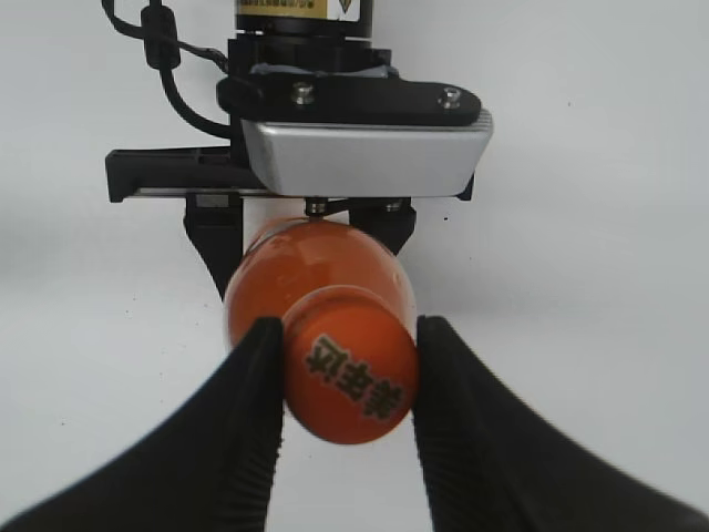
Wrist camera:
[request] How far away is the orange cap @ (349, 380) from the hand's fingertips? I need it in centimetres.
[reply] The fingertips are 1.4 centimetres from the orange cap @ (349, 380).
